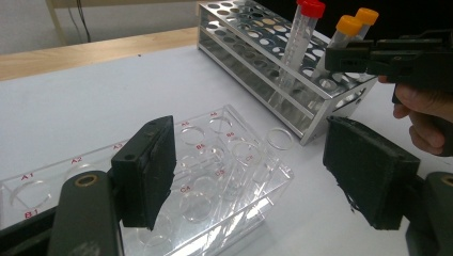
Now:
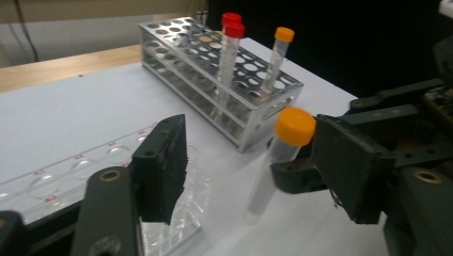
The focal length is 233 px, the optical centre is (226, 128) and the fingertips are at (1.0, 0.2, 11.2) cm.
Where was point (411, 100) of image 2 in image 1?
out of view
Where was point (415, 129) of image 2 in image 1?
out of view
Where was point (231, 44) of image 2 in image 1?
[305, 25]
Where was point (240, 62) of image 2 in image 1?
[309, 47]
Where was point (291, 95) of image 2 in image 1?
[366, 86]
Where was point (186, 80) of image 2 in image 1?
[246, 64]
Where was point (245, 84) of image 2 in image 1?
[315, 71]
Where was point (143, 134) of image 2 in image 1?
[214, 117]
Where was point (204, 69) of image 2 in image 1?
[270, 53]
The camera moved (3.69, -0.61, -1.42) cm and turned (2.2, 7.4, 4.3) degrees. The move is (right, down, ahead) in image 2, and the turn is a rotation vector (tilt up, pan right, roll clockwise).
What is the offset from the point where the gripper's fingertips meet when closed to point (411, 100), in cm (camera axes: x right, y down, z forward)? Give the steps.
Same point in image 1: out of view, so can't triangulate
Estimated depth ~ 14.9 cm
Right of the camera ~ 12.0 cm
Down from the camera ~ -1.8 cm
From the fingertips = (right, down, depth) - fingertips = (12.0, -1.8, 14.9) - (1.0, 0.2, 11.2) = (11.0, -2.0, 3.7) cm
If I closed now, would that point be between the fingertips? no
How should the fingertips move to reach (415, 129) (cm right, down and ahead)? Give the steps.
Same point in image 1: out of view, so can't triangulate
Estimated depth ~ 13.7 cm
Right of the camera = (x - centre x) * depth / focal length = (415 - 226) * 13.7 / 233 = 11.1 cm
Down from the camera = (y - centre y) * depth / focal length = (129 - 128) * 13.7 / 233 = 0.1 cm
From the fingertips = (right, down, depth) - fingertips = (11.1, 0.1, 13.7) - (1.0, 0.2, 11.2) = (10.1, -0.1, 2.5) cm
If I closed now, would that point be between the fingertips? no
